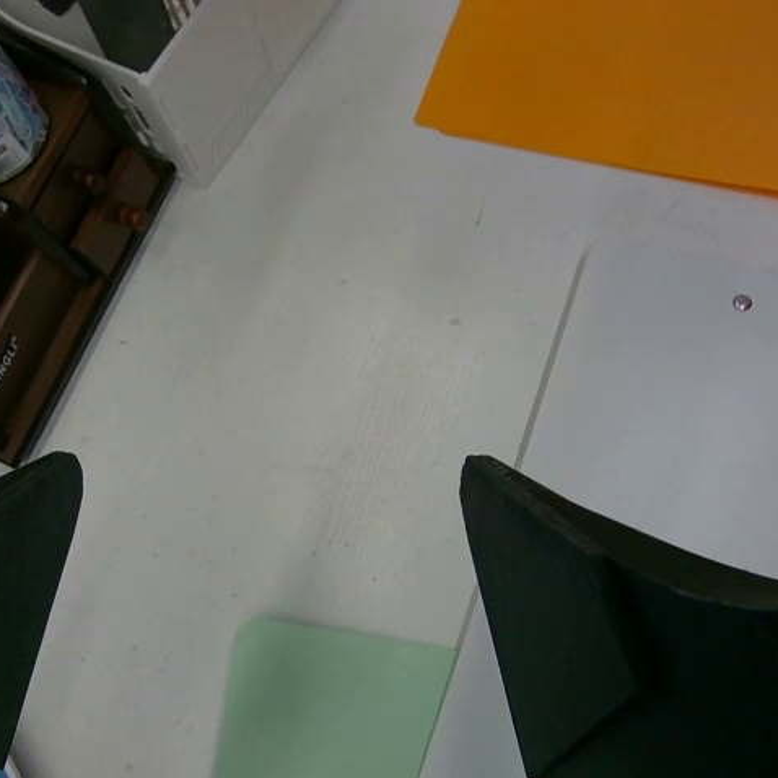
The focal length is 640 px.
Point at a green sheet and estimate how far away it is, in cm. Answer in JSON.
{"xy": [324, 703], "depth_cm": 28.7}
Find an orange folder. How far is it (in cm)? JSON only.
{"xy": [677, 88], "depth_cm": 34.3}
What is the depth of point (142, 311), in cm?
36.6
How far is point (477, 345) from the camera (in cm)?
32.4
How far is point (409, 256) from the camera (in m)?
0.345
